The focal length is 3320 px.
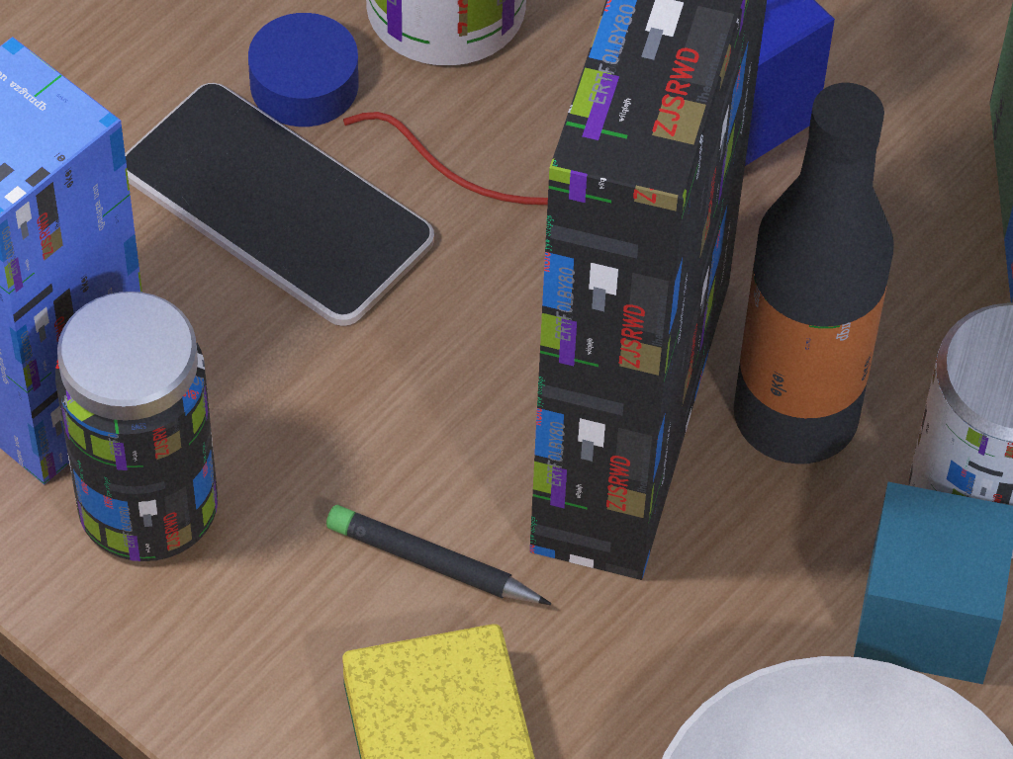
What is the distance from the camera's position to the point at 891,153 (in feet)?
5.449

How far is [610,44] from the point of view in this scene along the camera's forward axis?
1316mm

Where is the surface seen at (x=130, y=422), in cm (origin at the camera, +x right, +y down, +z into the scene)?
(-16.2, 1.8, 142.4)

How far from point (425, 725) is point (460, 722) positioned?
0.015 m

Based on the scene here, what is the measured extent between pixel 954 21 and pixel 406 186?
0.988 ft

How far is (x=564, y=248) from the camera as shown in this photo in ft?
4.344

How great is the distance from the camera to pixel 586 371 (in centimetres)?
139.2

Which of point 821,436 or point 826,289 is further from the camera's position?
point 821,436

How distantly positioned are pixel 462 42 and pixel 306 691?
36.2 cm

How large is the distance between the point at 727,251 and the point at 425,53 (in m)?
0.213

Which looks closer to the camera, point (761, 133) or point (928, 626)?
point (928, 626)

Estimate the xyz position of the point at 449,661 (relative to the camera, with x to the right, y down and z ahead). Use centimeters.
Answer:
(-2.5, 12.5, 146.7)

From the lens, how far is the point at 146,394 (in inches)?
55.62

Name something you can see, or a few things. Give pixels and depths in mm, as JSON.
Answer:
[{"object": "bottle", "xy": [817, 290], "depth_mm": 1442}, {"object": "marker", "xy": [429, 555], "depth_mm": 1515}]

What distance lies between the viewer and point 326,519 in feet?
5.010

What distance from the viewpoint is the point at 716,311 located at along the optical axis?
157.8 cm

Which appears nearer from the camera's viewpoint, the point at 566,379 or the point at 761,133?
the point at 566,379

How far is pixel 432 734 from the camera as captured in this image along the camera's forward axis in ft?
4.748
